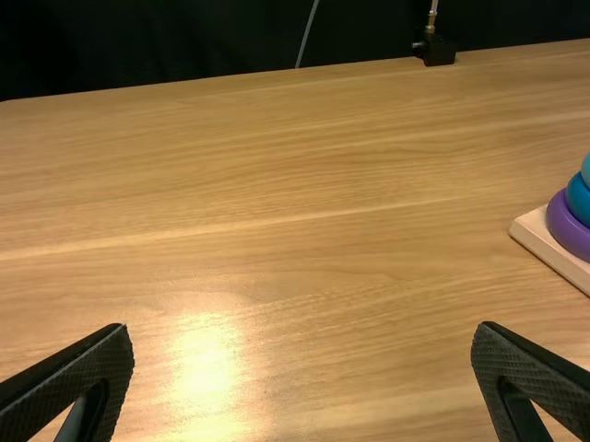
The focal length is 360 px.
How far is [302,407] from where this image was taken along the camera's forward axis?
7.84 inches

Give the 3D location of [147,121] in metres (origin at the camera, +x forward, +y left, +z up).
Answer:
(0.470, 0.197, 0.129)

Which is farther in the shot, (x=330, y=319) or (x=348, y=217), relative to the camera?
(x=348, y=217)

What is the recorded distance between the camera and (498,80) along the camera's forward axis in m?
0.50

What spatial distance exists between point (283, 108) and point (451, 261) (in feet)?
0.99

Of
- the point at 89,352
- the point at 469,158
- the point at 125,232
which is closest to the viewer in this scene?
the point at 89,352

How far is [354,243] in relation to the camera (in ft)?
0.95

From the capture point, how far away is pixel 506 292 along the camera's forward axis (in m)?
0.25

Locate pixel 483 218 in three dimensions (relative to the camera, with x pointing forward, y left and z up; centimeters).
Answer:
(30.0, -15.5, 0.0)

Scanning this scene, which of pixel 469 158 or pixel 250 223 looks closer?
pixel 250 223

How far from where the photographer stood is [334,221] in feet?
1.01

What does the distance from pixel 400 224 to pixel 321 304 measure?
0.10 meters

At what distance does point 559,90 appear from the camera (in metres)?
0.47

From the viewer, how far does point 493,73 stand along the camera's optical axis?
20.46 inches

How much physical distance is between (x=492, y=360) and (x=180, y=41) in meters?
0.63

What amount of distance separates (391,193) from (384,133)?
0.366 ft

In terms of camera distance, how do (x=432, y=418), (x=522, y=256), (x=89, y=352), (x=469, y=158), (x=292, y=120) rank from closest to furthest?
(x=89, y=352), (x=432, y=418), (x=522, y=256), (x=469, y=158), (x=292, y=120)

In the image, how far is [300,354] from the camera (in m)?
0.22

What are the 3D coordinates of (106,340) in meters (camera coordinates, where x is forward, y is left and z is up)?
(0.073, 0.039, -0.025)

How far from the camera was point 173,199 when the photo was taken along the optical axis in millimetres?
345

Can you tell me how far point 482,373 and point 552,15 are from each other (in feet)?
2.48

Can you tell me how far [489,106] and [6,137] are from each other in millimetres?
616

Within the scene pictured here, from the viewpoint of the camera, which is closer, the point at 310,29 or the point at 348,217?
the point at 348,217
